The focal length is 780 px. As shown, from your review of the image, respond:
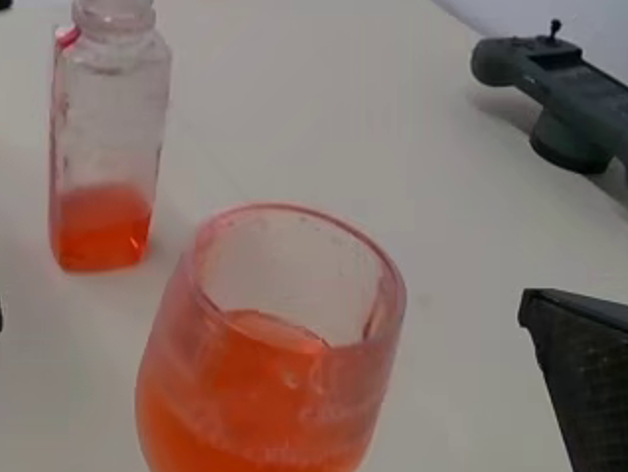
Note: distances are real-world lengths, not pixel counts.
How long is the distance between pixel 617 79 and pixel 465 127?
16.1 cm

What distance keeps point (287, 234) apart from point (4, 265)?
0.813 feet

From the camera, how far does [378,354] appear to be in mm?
215

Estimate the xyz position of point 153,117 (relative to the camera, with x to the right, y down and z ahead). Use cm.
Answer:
(-8.3, -6.1, 39.6)

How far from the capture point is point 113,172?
15.55 inches

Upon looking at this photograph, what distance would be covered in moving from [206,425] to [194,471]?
0.052 feet

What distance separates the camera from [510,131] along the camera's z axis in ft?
2.289

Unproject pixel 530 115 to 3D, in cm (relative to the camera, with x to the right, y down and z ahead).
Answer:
(18.9, -10.7, 73.1)

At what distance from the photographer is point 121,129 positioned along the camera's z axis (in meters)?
0.382

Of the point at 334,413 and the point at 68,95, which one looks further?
the point at 68,95

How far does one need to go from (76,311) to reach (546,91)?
0.430 m

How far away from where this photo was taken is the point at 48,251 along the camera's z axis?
0.435 m

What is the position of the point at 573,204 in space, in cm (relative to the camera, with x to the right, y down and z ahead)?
(19.2, -2.4, 62.1)

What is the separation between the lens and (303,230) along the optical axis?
23.4cm

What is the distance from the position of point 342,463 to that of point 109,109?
8.89 inches

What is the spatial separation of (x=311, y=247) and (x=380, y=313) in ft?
0.092

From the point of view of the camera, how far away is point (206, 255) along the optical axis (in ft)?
0.713

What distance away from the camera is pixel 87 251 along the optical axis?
418mm

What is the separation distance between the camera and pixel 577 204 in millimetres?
622
